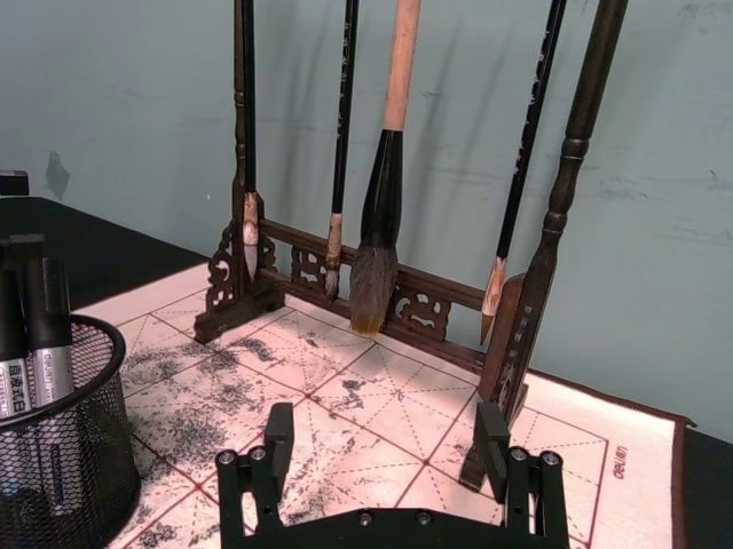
* **distance camera to pixel 160,356:** 14.8 inches
* **straight-line distance pixel 186,17 to pixel 230,65:** 3.1 inches
* **pixel 191,456 depth (from camera):** 11.1 inches
* **less depth (pixel 186,17 vs pixel 65,531):** pixel 65,531
